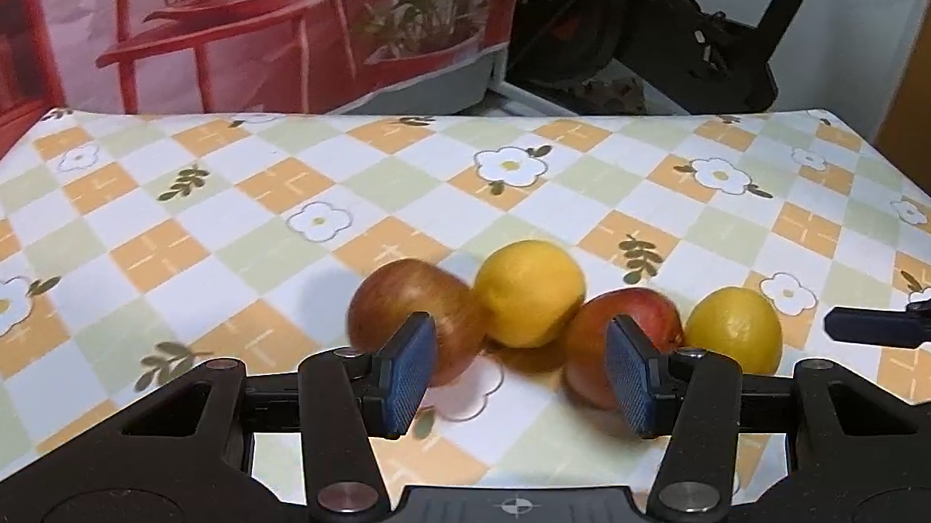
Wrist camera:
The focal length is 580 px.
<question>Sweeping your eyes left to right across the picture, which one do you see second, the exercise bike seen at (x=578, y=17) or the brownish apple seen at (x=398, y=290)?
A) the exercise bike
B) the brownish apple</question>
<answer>A</answer>
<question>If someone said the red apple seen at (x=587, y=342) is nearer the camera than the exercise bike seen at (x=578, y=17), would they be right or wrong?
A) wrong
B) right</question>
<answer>B</answer>
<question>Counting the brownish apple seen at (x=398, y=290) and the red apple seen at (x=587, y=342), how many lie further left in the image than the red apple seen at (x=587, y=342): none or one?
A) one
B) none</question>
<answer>A</answer>
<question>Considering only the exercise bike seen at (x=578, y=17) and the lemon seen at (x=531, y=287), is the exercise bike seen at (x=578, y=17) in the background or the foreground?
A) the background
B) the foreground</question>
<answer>A</answer>
